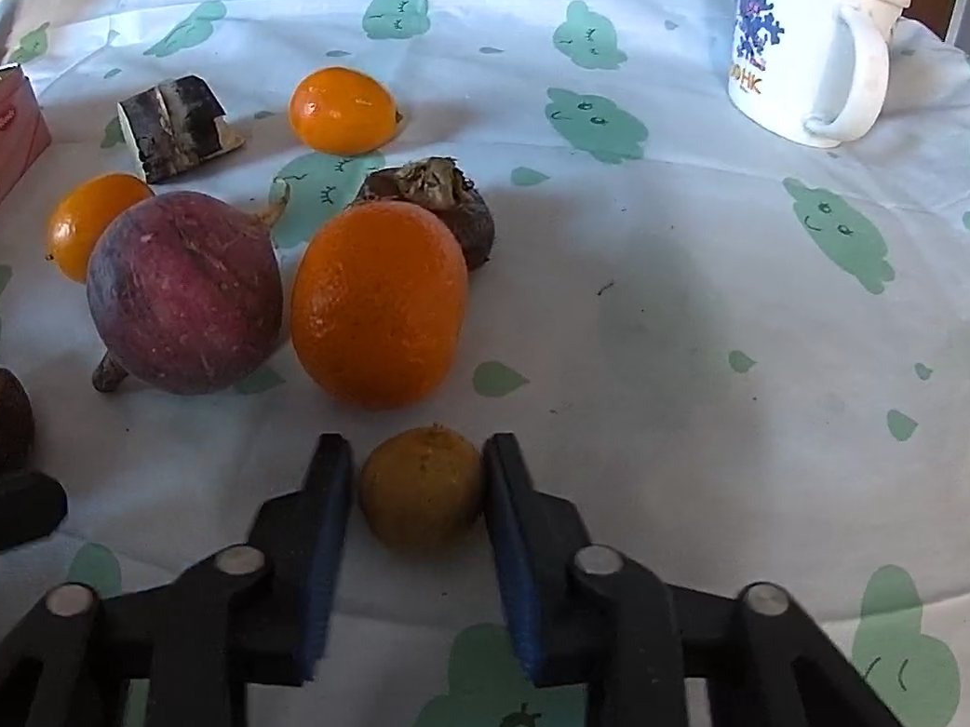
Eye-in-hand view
When the white printed mug and the small dull-orange round fruit are compared by distance to the camera, the closer is the small dull-orange round fruit.
The small dull-orange round fruit has a width of 25 mm.
The 3D distance between the white printed mug located at (811, 36) and the small dull-orange round fruit located at (422, 485) comes to 258 mm.
